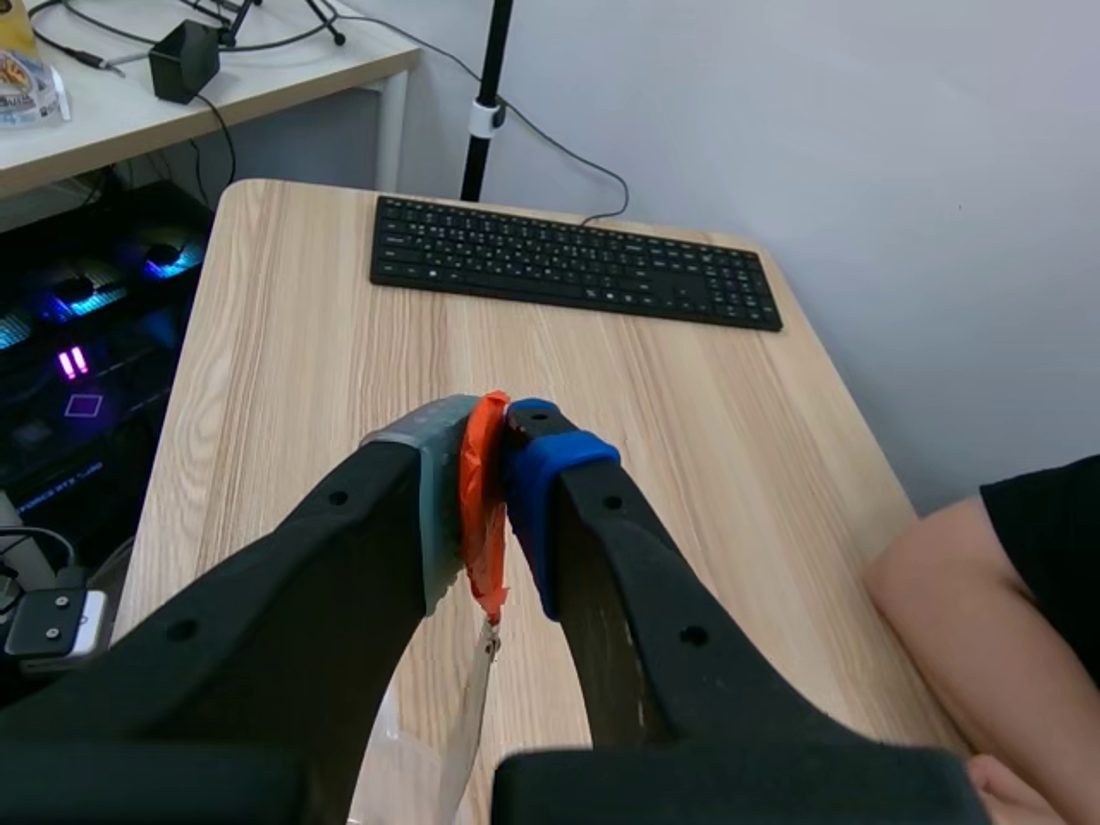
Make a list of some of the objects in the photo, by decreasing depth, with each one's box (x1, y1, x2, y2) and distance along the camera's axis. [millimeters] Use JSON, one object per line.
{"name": "black pole stand", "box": [461, 0, 512, 201], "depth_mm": 686}
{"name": "black cube speaker", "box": [150, 21, 220, 105], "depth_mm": 662}
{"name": "black keyboard", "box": [371, 196, 782, 332], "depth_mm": 633}
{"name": "clear plastic bag", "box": [349, 686, 473, 825], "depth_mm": 356}

